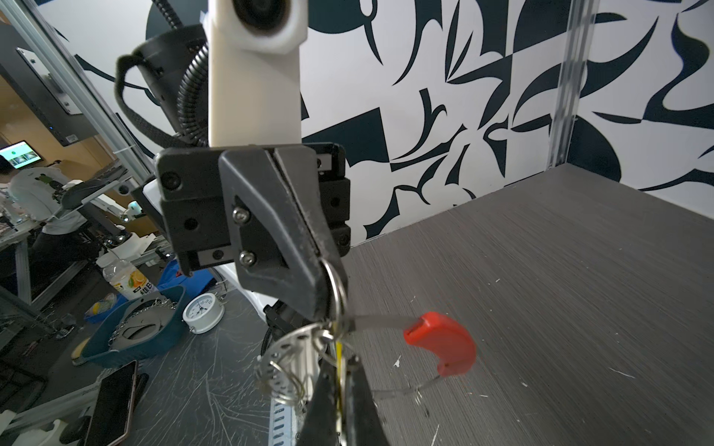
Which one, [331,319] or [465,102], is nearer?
[331,319]

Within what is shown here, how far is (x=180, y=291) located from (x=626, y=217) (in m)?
1.030

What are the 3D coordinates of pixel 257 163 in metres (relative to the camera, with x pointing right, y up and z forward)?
(-0.035, 0.025, 0.108)

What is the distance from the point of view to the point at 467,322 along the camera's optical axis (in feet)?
1.444

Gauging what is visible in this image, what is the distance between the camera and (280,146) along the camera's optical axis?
12.4 cm

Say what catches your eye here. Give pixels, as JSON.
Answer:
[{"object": "keyring", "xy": [439, 344]}]

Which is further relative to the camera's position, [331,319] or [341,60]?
[341,60]

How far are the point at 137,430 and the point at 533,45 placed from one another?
3.709 ft

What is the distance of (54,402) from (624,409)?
3.401 feet

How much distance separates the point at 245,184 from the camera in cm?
10.0

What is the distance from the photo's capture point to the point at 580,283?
0.431 m

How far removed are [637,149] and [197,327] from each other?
42.02 inches

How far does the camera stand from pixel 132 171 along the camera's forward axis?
55.0cm

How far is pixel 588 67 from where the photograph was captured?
0.588 m

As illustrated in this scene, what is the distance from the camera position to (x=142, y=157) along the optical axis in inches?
22.00

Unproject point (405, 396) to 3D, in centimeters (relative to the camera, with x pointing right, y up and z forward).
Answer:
(10.1, -24.7, 38.5)

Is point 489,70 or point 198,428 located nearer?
point 198,428

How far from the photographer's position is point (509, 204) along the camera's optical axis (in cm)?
62.8
